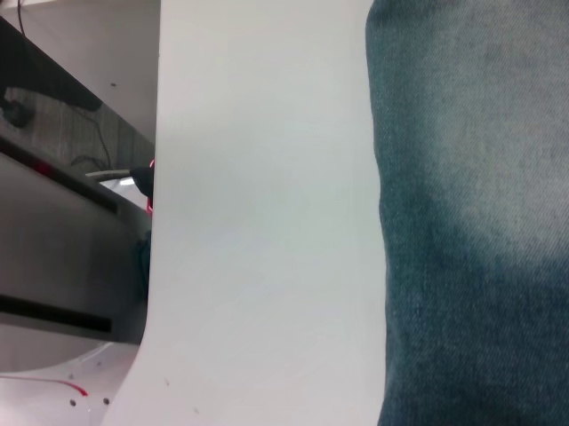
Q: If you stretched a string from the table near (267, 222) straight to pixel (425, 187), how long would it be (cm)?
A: 7.2
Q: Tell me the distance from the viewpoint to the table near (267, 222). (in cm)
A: 24.1
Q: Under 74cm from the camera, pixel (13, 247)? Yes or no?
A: Yes
